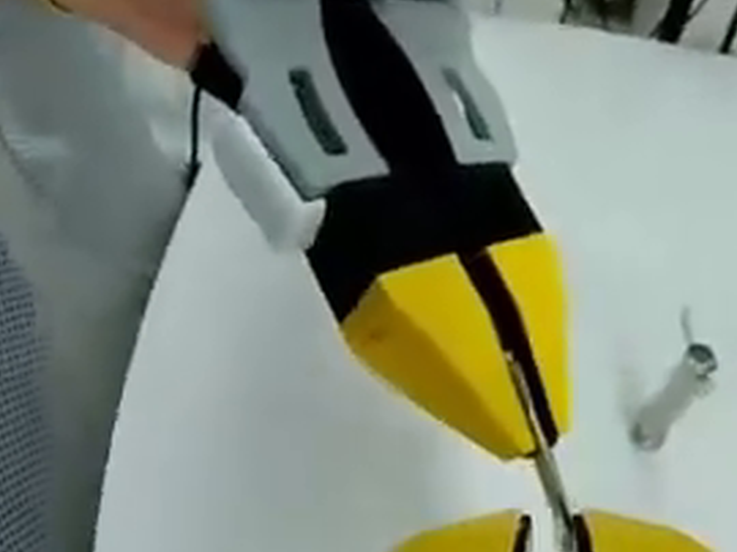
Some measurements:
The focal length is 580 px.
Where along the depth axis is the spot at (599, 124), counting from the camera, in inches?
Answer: Its depth is about 15.3 inches.
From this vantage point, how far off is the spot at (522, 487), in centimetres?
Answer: It's 21.8 centimetres away.
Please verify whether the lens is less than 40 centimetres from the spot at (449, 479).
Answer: Yes.
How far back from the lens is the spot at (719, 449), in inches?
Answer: Approximately 8.7 inches.
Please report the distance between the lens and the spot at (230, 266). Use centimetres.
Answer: Its depth is about 29.8 centimetres.
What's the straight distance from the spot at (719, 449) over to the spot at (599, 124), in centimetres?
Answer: Somewhere around 25.8 centimetres.
